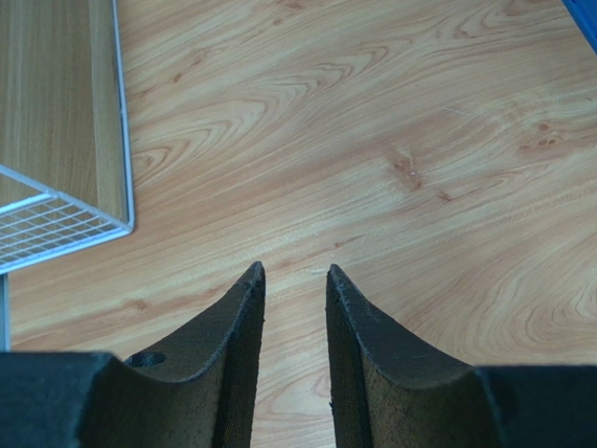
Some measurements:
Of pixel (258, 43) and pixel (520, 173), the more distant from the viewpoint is pixel (258, 43).
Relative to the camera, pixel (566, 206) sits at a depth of 272 mm.
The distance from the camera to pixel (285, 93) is 348 mm.
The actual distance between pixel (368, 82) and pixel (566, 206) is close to 158 mm.
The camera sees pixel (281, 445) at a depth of 272 mm.
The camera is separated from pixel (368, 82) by 333 mm.
